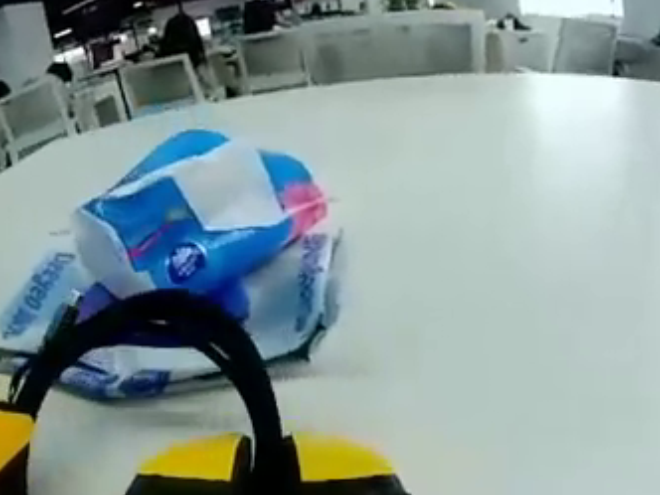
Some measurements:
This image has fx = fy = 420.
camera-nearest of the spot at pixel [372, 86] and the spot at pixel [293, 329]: The spot at pixel [293, 329]
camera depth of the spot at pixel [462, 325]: 8.2 inches
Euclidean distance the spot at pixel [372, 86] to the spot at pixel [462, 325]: 28.2 inches
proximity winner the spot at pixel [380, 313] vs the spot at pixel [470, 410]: The spot at pixel [470, 410]
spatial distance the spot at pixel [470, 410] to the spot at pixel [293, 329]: 3.7 inches
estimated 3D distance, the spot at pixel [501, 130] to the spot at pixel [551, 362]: 15.1 inches
